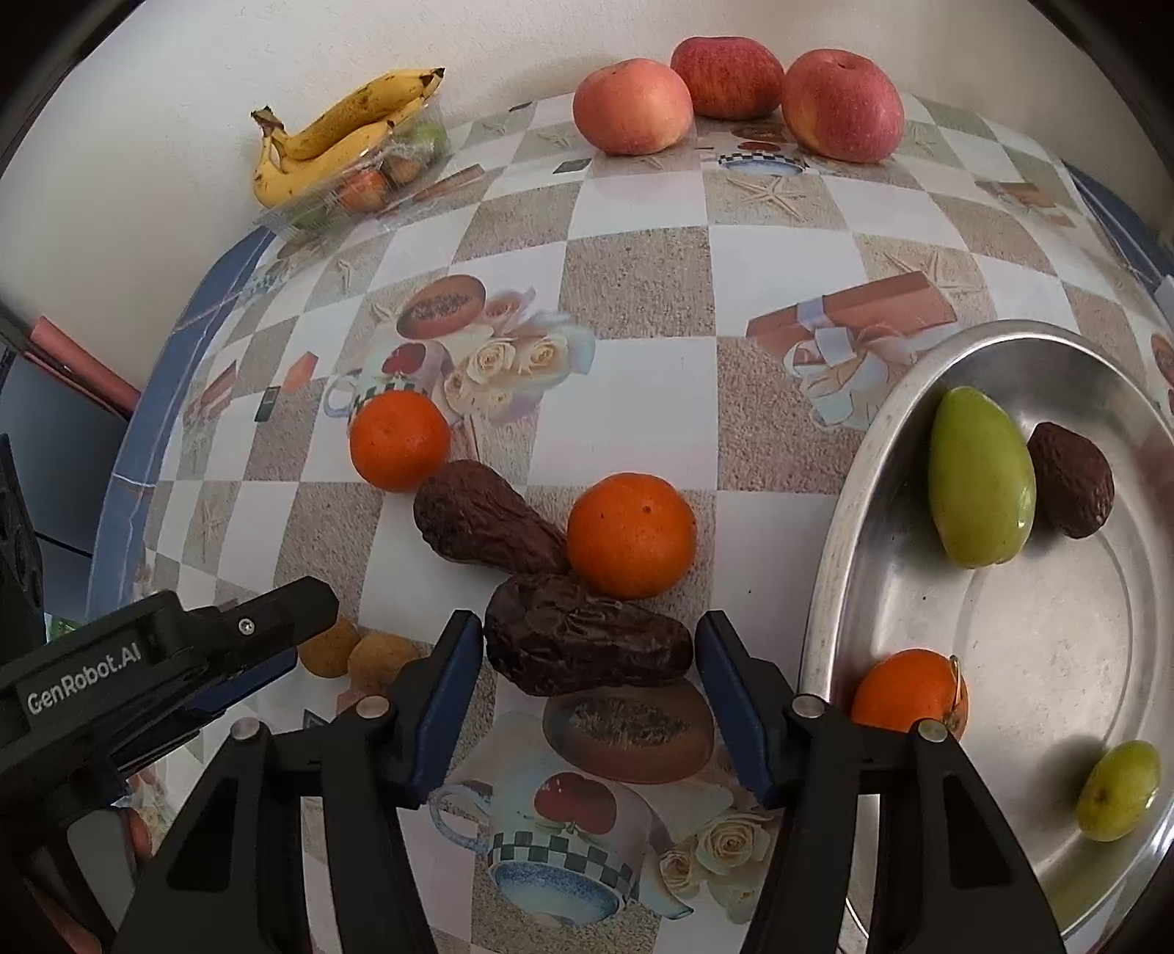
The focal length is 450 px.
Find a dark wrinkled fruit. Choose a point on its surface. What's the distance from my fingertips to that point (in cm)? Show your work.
Where the fingertips would meet: pixel (588, 628), depth: about 12.9 cm
Dark wrinkled fruit: pixel (556, 637), depth: about 10.3 cm
Forward = object depth - fingertip depth = 10.3 - 12.9 = -2.6 cm
Right of the fingertips: about -0.8 cm
Down from the fingertips: about -0.5 cm
Straight-line distance = sqrt(forward^2 + right^2 + down^2) = sqrt((-2.6)^2 + (-0.8)^2 + (-0.5)^2) = 2.8 cm
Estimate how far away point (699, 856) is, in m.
0.103
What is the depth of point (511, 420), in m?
0.169
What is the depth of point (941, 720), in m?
0.073
